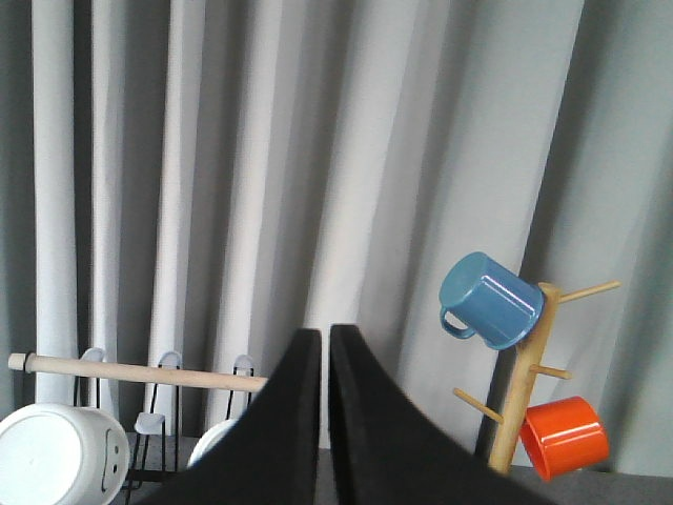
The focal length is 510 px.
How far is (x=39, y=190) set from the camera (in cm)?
53.0

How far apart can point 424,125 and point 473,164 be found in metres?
0.070

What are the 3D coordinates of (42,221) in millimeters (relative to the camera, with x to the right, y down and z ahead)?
(-305, -8, 538)

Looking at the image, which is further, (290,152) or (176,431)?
(176,431)

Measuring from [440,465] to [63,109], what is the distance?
0.543 meters

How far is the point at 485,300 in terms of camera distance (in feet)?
1.550

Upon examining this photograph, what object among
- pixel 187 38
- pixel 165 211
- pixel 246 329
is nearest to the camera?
pixel 187 38

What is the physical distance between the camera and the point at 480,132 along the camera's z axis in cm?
56.5

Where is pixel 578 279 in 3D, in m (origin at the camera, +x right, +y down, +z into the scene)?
(0.285, 0.059, 0.613)

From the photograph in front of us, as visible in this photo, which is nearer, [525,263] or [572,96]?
[572,96]

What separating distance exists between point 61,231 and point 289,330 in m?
0.282

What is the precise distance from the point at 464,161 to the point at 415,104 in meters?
0.087

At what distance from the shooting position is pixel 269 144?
529 millimetres

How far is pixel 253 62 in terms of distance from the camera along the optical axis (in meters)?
0.522

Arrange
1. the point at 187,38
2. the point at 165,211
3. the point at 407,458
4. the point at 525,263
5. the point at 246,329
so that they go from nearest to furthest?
the point at 407,458
the point at 187,38
the point at 165,211
the point at 246,329
the point at 525,263

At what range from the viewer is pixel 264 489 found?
6.1cm

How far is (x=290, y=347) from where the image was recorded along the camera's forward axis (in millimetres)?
101

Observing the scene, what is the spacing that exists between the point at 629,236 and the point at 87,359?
60.3 centimetres

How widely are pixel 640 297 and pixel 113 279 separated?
1.984 feet

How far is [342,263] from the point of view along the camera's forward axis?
0.585 metres

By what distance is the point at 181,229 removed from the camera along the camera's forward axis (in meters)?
0.546

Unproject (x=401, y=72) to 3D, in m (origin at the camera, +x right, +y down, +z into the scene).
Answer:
(0.064, -0.157, 0.517)
